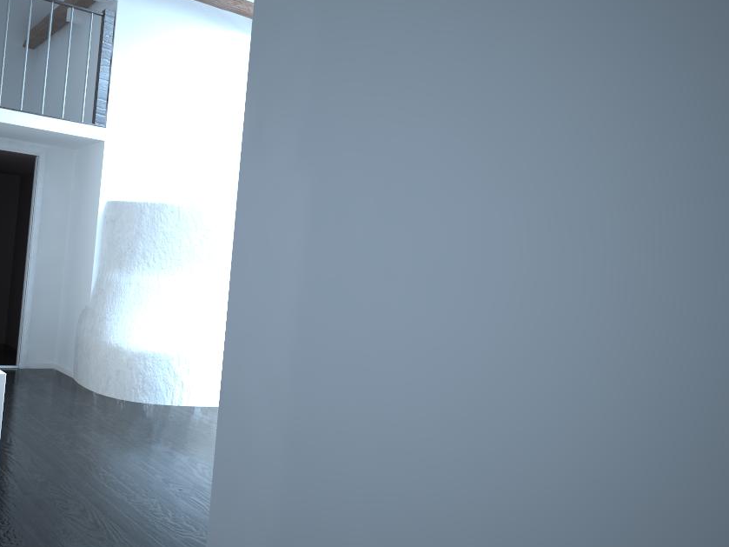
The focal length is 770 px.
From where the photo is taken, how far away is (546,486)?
1.61ft

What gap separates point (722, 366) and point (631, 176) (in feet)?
0.40

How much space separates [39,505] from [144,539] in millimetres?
618

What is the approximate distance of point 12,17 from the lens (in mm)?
8668

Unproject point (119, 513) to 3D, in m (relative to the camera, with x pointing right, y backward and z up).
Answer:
(-1.03, -3.28, -1.01)

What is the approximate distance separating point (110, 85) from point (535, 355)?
6.94 meters

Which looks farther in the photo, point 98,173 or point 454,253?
point 98,173

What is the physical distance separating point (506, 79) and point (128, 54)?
6.95 meters

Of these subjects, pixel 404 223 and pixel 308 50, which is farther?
pixel 308 50

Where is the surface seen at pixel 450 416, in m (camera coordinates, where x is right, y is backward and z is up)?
(0.06, -0.57, -0.11)

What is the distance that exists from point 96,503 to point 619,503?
3.33 meters

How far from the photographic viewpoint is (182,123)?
721 cm

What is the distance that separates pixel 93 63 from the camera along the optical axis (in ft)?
23.8

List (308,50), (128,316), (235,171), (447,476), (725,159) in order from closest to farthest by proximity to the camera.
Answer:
1. (725,159)
2. (447,476)
3. (308,50)
4. (128,316)
5. (235,171)

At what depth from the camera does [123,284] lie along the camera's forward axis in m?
6.51

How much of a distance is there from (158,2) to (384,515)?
7194mm

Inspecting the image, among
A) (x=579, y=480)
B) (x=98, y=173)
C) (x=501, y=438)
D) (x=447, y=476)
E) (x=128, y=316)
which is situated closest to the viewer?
(x=579, y=480)

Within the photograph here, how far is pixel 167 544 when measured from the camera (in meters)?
2.95

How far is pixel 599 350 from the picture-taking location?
466mm

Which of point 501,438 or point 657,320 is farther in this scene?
point 501,438

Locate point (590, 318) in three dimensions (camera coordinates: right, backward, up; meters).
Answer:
(0.14, -0.47, -0.03)

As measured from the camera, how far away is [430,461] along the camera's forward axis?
0.58 meters

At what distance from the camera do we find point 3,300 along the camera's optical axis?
9230 mm
